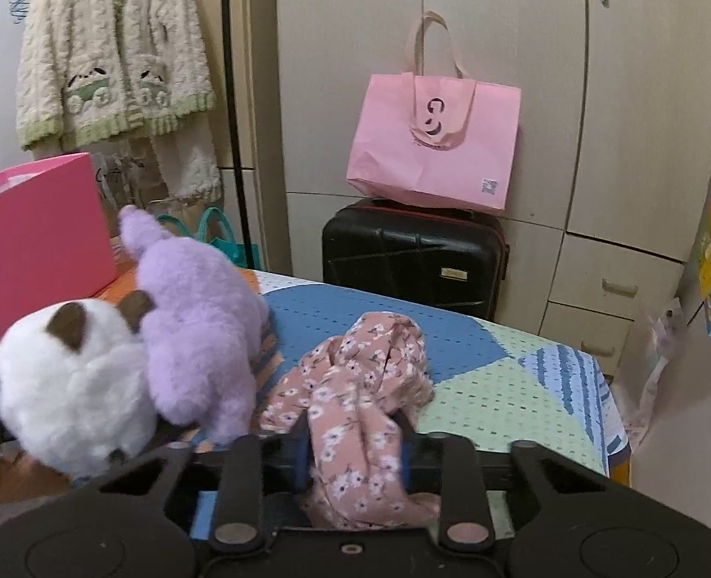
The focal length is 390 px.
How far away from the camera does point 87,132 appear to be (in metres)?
0.744

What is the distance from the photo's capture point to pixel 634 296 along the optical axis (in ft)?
2.645

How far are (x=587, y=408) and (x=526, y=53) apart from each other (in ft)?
2.531

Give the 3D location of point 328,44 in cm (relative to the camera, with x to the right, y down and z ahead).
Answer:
(-6.1, -57.1, 78.8)

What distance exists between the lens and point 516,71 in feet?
2.246

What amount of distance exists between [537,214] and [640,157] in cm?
29.1

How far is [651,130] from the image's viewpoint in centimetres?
62.1

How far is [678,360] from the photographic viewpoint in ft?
2.232

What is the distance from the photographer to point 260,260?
116.1cm

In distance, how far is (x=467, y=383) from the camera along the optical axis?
19.3 centimetres

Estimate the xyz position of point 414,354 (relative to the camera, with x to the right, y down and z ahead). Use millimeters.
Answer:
(23, 25, 147)

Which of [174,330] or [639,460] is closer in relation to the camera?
[174,330]

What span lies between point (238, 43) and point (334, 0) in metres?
0.367

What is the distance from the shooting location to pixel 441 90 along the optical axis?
0.702 meters

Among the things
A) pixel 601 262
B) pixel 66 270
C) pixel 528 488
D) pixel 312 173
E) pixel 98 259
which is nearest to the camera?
pixel 528 488

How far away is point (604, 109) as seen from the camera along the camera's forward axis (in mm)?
648

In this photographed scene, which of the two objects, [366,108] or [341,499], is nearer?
[341,499]

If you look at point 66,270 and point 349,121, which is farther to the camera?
point 349,121

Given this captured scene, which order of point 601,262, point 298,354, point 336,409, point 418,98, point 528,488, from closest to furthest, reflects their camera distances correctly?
point 528,488 → point 336,409 → point 298,354 → point 418,98 → point 601,262

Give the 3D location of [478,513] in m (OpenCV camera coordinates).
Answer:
(0.022, 0.038, 0.057)

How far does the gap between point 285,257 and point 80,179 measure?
97.8 cm

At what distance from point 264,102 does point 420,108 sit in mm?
572

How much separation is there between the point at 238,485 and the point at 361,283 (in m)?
0.723
